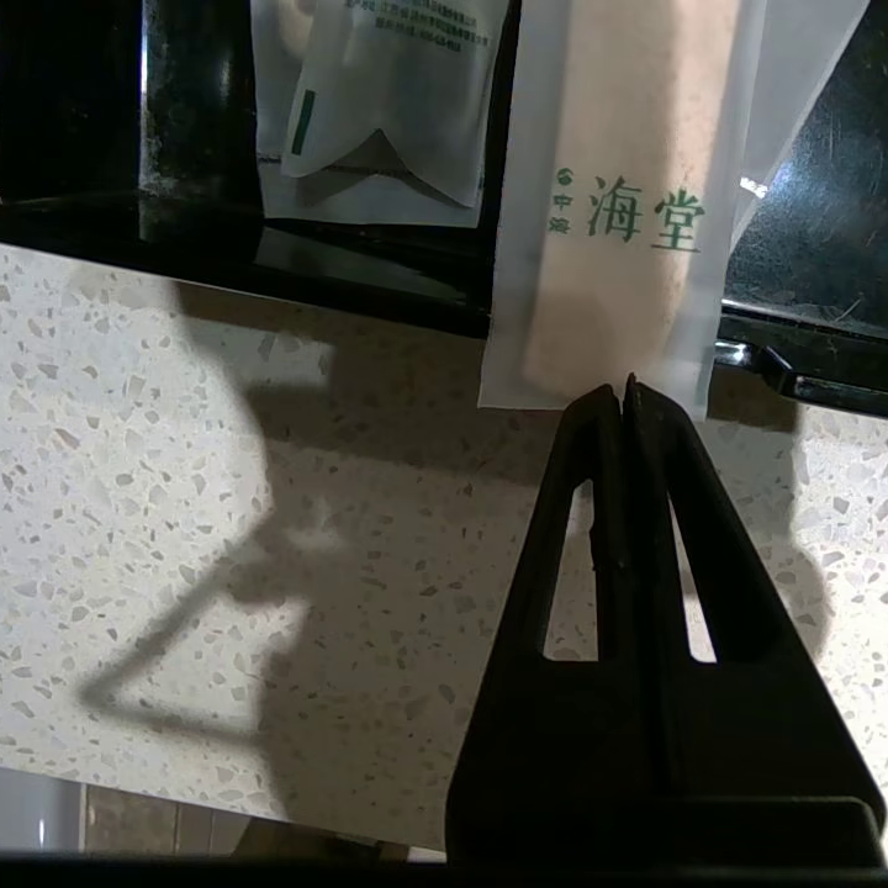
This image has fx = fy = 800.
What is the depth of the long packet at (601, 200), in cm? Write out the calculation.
Real span ≈ 3.6 cm
Edges: (504, 190), (736, 215)
Span in pixels = √((736 - 504)² + (215 - 190)²) = 233 px
Distance from the camera = focal length · real span / span in pixels = 800 · 3.6 / 233 = 12.4 cm
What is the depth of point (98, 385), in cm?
17.4
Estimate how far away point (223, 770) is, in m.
0.204
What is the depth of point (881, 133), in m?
0.149
